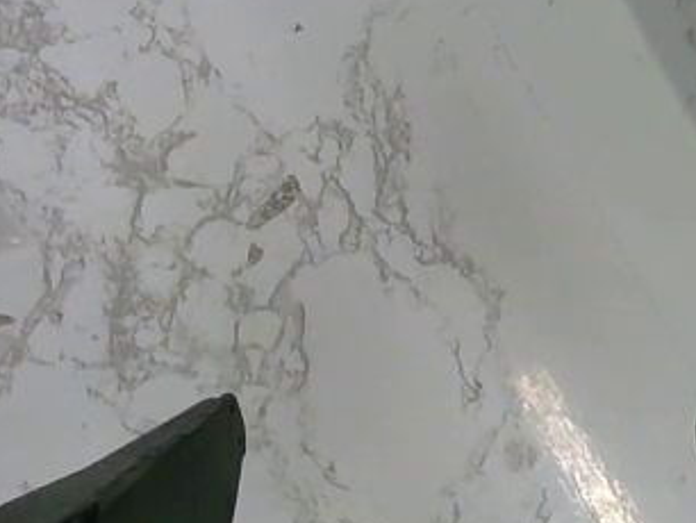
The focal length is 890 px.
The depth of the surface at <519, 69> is 36.3 cm.
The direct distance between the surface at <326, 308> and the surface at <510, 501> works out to 10.2 cm.
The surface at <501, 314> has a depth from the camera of 34.6 cm.
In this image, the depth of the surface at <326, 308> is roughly 34.3 cm.
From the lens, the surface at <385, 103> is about 35.8 cm away.
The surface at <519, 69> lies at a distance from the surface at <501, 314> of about 10.2 cm.
